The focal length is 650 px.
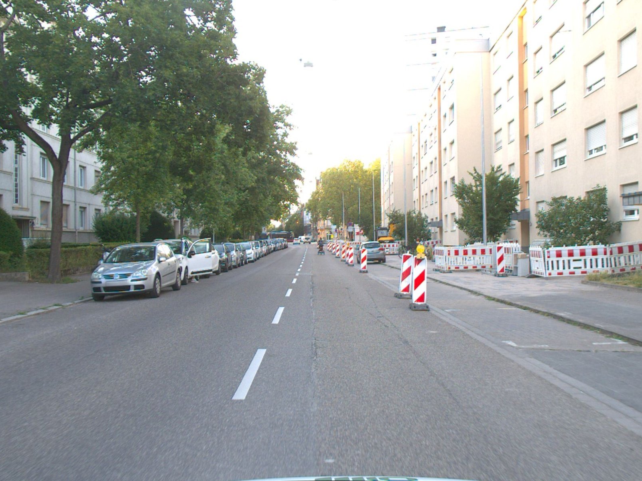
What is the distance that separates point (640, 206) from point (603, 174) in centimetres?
382

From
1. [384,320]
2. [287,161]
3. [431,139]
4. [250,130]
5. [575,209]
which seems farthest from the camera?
[287,161]

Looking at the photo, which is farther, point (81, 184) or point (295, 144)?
point (295, 144)

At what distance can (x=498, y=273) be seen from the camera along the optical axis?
2583cm

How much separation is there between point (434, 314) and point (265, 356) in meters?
5.97

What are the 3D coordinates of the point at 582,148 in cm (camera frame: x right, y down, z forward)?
(1217, -408, 2997)

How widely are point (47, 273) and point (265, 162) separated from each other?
51.6 metres

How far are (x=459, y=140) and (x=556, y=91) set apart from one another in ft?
50.6

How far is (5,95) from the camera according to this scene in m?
20.8

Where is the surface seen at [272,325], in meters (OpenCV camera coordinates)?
(-0.90, 1.50, 11.94)

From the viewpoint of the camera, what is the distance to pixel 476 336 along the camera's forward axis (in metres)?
10.7

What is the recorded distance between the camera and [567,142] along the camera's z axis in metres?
32.1

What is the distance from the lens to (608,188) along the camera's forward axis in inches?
1062

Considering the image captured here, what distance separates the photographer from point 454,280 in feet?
77.1

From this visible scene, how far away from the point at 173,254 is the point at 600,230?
1654 cm

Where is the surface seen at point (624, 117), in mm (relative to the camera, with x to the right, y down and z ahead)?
(12100, -4683, 25580)

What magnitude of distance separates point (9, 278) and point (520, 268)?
63.5 feet

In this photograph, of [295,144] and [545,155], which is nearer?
[545,155]

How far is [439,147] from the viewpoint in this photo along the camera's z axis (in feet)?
197

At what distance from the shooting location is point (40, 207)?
42260 millimetres

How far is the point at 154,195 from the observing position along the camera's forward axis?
3830cm

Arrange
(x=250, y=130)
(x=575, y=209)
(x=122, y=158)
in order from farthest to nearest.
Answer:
(x=122, y=158)
(x=575, y=209)
(x=250, y=130)

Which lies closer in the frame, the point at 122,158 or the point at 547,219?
the point at 547,219
